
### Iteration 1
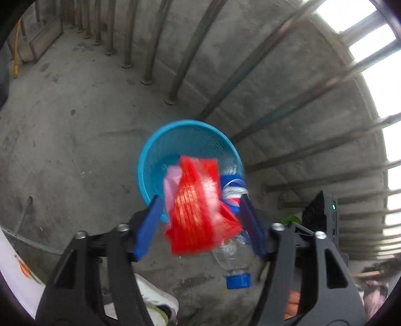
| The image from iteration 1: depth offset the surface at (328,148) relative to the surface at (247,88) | -165 millimetres |

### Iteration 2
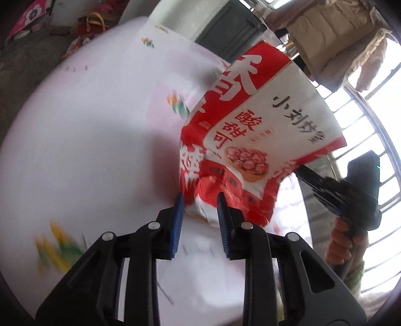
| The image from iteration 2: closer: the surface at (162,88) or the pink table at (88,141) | the pink table at (88,141) |
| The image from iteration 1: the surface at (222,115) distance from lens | 667 millimetres |
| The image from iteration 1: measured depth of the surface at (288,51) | 304 millimetres |
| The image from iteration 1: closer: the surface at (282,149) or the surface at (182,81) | the surface at (182,81) |
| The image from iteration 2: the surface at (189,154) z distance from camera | 151 millimetres |
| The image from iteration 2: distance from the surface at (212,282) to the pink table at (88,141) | 193 millimetres |
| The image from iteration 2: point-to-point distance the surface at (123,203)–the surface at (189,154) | 78 millimetres |
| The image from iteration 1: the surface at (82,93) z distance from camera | 465 millimetres |
